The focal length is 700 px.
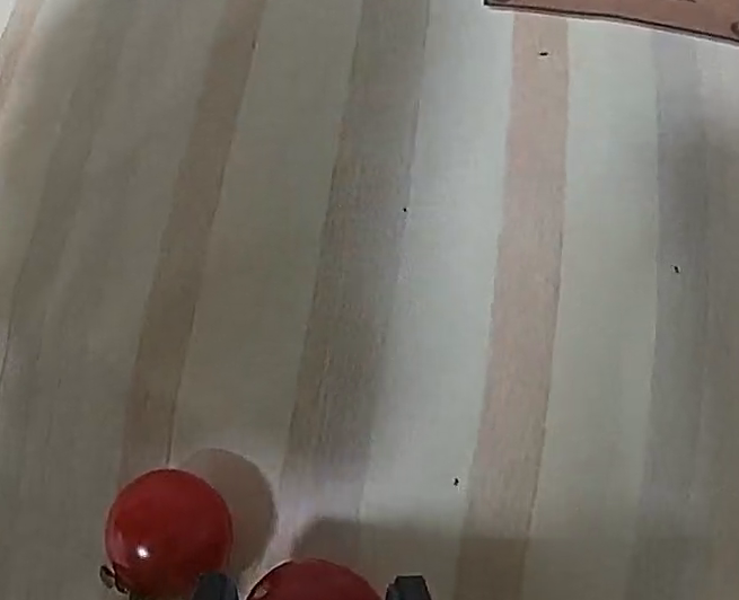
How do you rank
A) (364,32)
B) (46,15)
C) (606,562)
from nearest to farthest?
(606,562), (364,32), (46,15)

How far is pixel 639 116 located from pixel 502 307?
0.059 metres

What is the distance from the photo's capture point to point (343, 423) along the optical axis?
0.481 ft

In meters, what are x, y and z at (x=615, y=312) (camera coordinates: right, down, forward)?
(0.053, 0.001, 0.144)

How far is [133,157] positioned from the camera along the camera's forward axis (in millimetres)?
175

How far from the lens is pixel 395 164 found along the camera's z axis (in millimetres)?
161

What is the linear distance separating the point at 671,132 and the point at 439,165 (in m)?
0.057

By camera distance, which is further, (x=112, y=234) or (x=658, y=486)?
(x=112, y=234)

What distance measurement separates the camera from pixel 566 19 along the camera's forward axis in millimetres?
166

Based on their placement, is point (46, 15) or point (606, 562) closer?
point (606, 562)

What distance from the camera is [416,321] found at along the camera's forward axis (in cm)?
15.0

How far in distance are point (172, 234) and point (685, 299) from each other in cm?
12.0

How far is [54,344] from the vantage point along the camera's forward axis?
0.164 meters

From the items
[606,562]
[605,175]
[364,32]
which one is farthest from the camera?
[364,32]

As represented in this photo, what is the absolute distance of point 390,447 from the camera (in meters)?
0.144

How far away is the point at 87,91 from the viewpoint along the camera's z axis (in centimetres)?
18.5

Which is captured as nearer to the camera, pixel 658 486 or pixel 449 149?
pixel 658 486

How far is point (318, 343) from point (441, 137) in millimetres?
57

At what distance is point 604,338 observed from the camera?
0.469ft

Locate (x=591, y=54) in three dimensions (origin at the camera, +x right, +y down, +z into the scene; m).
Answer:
(0.056, -0.063, 0.162)

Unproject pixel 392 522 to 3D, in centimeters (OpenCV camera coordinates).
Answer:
(0.5, 4.6, 13.9)

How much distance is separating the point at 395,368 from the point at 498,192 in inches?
1.82

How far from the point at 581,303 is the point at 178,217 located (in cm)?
9.7
